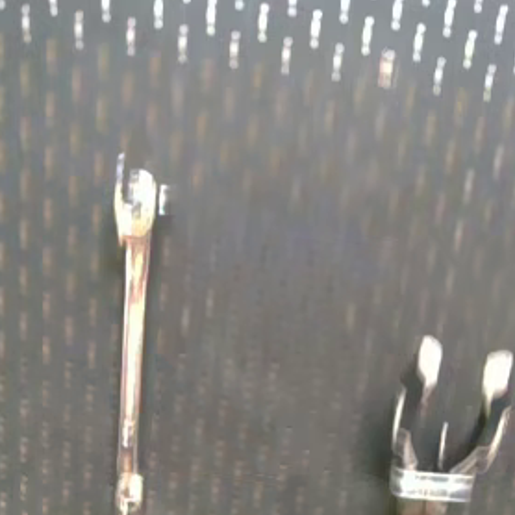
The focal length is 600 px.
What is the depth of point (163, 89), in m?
0.308
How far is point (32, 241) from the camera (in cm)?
32.9
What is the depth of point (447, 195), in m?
0.325
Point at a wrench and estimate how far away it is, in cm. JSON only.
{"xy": [138, 204], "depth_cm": 32.1}
